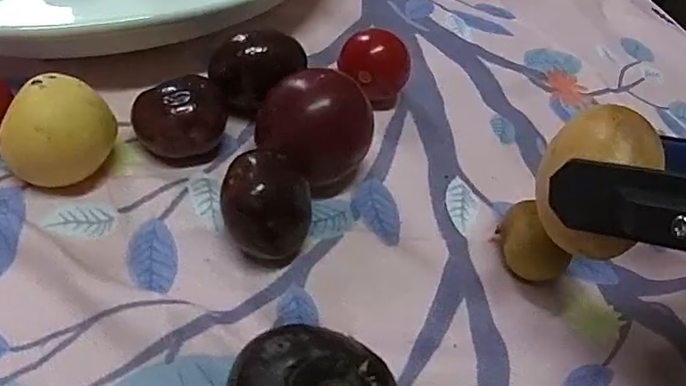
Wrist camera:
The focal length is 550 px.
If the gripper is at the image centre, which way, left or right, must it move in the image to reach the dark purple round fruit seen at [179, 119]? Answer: left
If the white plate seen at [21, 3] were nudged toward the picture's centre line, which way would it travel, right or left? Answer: right
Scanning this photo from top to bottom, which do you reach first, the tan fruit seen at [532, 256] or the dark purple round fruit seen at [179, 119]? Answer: the dark purple round fruit
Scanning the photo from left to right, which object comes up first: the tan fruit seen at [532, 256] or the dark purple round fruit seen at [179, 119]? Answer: the dark purple round fruit
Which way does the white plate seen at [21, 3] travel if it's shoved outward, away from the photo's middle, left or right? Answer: left
